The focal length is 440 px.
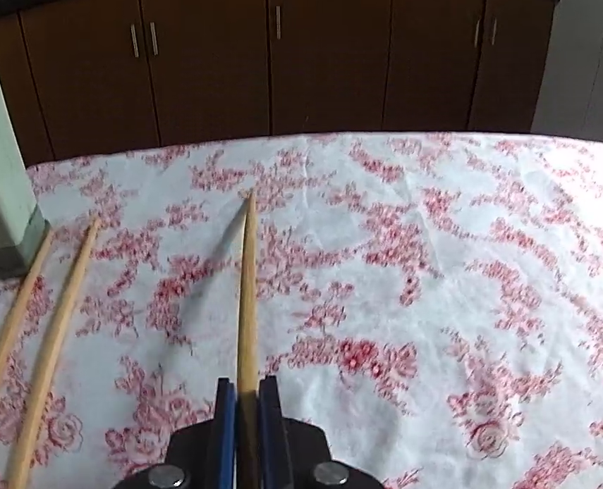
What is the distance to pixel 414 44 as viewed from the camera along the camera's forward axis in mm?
1371

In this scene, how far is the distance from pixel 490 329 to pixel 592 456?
0.090 metres

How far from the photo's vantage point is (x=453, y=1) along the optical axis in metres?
1.291

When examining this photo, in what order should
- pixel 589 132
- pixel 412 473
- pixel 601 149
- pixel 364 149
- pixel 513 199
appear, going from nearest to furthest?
1. pixel 412 473
2. pixel 513 199
3. pixel 364 149
4. pixel 601 149
5. pixel 589 132

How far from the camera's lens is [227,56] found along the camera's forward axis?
1261 millimetres

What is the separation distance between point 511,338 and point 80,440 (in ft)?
0.720

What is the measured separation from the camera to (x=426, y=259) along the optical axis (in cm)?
26.0

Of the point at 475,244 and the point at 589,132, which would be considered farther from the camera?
the point at 589,132

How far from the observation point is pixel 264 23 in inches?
48.22

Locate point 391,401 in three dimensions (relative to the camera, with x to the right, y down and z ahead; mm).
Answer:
(41, 68, 180)

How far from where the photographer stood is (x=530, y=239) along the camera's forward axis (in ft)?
0.938

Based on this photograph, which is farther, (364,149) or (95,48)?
(95,48)

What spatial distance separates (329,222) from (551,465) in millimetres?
197

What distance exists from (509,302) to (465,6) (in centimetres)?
147.5

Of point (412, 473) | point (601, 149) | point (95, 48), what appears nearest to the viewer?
point (412, 473)

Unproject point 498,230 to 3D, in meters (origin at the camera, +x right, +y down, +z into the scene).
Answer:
(0.143, -0.013, 0.290)

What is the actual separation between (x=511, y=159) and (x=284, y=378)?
0.327 metres

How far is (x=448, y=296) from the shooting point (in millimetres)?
236

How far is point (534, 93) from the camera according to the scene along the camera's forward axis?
1.598 metres

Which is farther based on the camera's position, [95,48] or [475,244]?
[95,48]

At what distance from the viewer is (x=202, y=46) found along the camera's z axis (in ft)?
4.010

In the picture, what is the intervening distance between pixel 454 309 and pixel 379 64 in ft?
4.444

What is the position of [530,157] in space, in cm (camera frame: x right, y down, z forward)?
(23.6, -9.3, 39.5)
